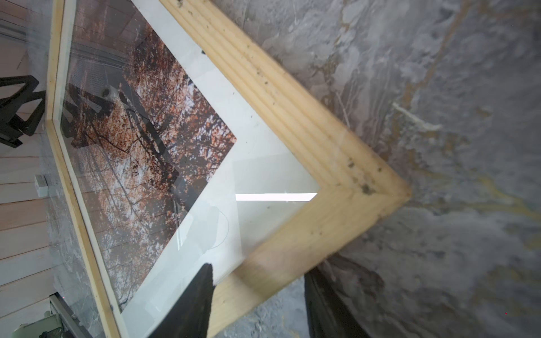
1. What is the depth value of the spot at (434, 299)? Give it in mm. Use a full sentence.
In this image, the depth of the spot at (434, 299) is roughly 71mm.
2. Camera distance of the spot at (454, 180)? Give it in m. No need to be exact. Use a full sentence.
The distance from the camera to the spot at (454, 180) is 0.07m.
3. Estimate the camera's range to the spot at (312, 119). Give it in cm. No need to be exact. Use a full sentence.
The spot at (312, 119) appears at a camera distance of 9cm.
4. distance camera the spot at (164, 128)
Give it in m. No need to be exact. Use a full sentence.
The estimated depth of the spot at (164, 128) from the camera is 0.15m.
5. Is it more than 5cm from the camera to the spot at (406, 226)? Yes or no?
Yes.
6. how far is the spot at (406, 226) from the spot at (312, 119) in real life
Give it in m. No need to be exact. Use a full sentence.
The spot at (312, 119) and the spot at (406, 226) are 0.06m apart.
